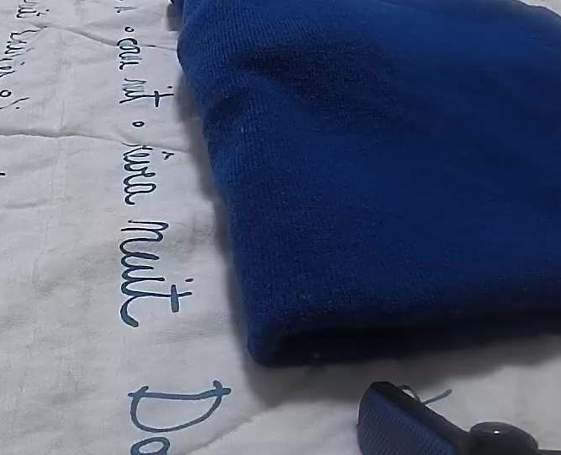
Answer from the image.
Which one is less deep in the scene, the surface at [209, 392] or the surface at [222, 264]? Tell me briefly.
It's the surface at [209, 392].
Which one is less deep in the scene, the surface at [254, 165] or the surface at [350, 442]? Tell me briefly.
It's the surface at [350, 442].
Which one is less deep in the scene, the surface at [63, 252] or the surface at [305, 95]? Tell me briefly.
It's the surface at [63, 252].
